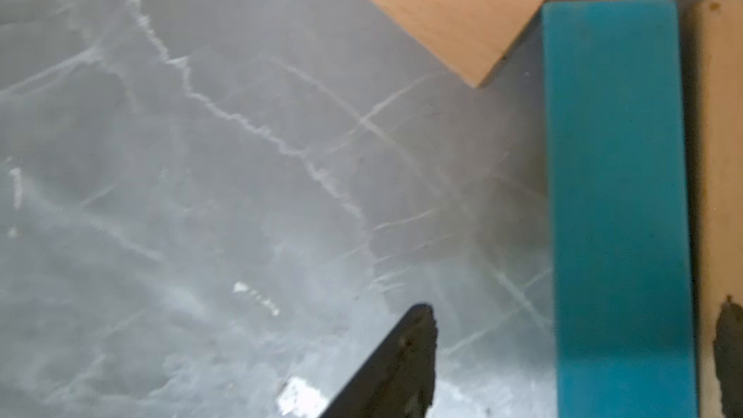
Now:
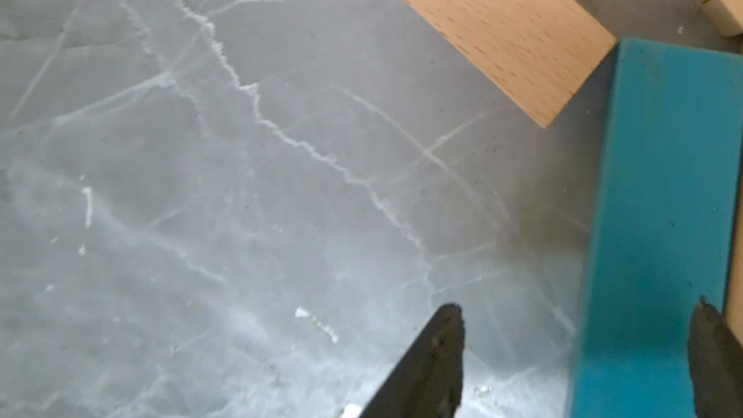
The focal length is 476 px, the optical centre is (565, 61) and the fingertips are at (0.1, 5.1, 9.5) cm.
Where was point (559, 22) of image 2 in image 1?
out of view
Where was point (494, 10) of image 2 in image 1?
out of view
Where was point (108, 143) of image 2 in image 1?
[35, 123]
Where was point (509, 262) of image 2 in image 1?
[451, 228]
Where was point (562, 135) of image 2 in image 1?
[501, 99]
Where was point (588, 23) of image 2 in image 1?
out of view
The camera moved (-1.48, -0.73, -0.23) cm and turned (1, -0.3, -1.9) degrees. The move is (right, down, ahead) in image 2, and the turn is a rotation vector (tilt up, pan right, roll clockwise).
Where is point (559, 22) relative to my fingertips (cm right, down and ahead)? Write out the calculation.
Match in image 1: out of view, so can't triangulate
Estimated depth ≈ 10.5 cm
Right of the camera = (x - centre x) * depth / focal length = (559 - 565) * 10.5 / 476 = -0.1 cm
Down from the camera = (y - centre y) * depth / focal length = (22 - 61) * 10.5 / 476 = -0.9 cm
From the fingertips = (right, down, depth) - fingertips = (-0.1, -0.9, 10.5) - (0.1, 5.1, 9.5) = (-0.2, -6.0, 1.0) cm
Would closing now pinch that exact spot? no
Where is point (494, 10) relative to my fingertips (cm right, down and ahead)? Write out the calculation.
Match in image 1: out of view, so can't triangulate
Estimated depth ≈ 10.5 cm
Right of the camera = (x - centre x) * depth / focal length = (494 - 565) * 10.5 / 476 = -1.6 cm
Down from the camera = (y - centre y) * depth / focal length = (10 - 61) * 10.5 / 476 = -1.1 cm
From the fingertips = (right, down, depth) - fingertips = (-1.6, -1.1, 10.5) - (0.1, 5.1, 9.5) = (-1.7, -6.2, 1.0) cm
Would closing now pinch that exact spot? no
